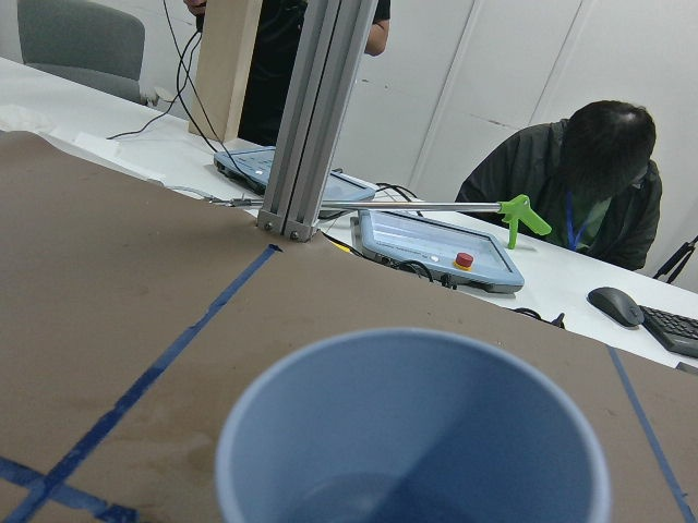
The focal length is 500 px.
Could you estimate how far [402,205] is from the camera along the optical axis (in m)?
1.00

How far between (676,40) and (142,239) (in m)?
2.37

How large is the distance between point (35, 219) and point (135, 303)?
6.44 inches

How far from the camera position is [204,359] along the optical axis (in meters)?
0.37

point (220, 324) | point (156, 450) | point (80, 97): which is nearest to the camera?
point (156, 450)

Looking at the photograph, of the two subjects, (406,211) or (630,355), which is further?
(406,211)

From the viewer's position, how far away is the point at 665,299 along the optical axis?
1122mm

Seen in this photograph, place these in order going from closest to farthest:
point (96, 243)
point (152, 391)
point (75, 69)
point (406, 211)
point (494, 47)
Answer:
1. point (152, 391)
2. point (96, 243)
3. point (406, 211)
4. point (75, 69)
5. point (494, 47)

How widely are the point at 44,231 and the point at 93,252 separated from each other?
0.176 feet

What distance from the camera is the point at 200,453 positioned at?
11.78 inches

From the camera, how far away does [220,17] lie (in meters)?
1.13

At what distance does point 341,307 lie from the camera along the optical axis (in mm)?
495

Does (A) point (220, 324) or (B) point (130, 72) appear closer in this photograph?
(A) point (220, 324)

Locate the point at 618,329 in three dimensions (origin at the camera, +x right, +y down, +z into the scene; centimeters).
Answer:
(48.1, 12.5, 90.3)

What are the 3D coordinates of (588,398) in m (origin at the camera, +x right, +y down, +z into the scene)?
(0.224, 0.131, 0.475)

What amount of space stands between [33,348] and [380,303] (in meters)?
0.31

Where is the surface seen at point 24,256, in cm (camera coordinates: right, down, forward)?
(-27.4, -0.3, 42.4)

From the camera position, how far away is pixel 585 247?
1433 millimetres

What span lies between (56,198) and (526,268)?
849mm

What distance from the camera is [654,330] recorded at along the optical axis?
0.92 meters

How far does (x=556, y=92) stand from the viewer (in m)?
2.23

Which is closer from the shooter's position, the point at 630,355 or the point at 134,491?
the point at 134,491

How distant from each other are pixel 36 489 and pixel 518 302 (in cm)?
77.8
